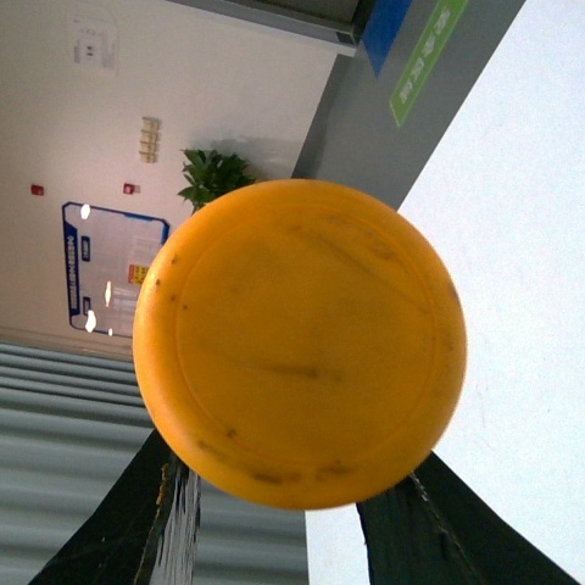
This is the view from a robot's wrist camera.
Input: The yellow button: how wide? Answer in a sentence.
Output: The real width of the yellow button is roughly 0.046m.
